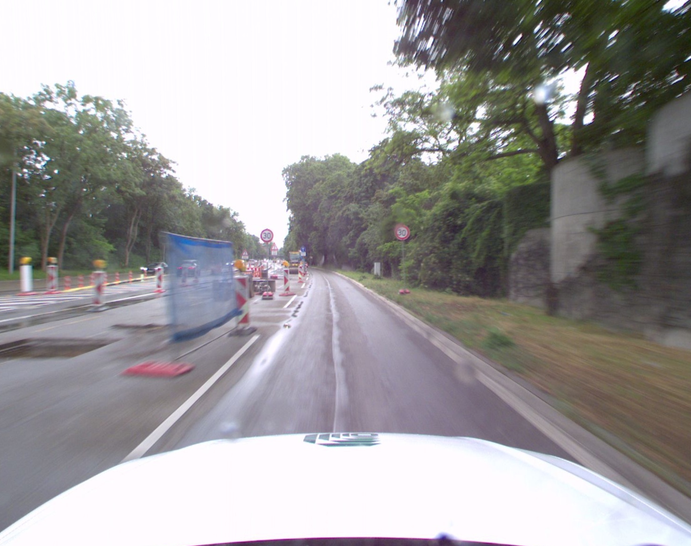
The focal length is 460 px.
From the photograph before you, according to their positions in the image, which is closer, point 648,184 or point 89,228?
point 648,184

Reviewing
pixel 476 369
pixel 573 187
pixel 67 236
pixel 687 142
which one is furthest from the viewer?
pixel 67 236

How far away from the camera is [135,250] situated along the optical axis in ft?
222

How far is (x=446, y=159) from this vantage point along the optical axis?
17.7 m

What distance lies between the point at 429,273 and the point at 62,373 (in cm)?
1832

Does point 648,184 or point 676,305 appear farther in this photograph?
point 648,184

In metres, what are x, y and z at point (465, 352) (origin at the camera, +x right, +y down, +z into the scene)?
(1.79, 1.19, 7.03)

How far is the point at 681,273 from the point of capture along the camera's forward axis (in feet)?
25.2

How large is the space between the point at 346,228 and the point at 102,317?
187 feet

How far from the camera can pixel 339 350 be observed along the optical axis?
25.6 feet

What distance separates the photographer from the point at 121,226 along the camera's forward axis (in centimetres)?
5738

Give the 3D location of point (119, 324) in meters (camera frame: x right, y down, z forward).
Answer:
(-5.50, 1.23, 10.92)

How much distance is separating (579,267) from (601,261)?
0.64 metres

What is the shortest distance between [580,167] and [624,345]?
6.29 metres

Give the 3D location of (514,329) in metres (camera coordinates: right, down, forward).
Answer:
(3.12, 1.02, 8.62)

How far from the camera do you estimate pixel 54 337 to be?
30.7 feet

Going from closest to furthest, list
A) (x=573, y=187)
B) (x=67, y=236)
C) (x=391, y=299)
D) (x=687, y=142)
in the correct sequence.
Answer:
(x=687, y=142) < (x=573, y=187) < (x=391, y=299) < (x=67, y=236)

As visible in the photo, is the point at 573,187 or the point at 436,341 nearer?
the point at 436,341

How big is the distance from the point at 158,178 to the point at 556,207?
5145 centimetres

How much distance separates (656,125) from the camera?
28.1 ft

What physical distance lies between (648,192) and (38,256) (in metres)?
45.4

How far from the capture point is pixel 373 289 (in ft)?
73.1

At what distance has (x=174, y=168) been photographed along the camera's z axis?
56515mm
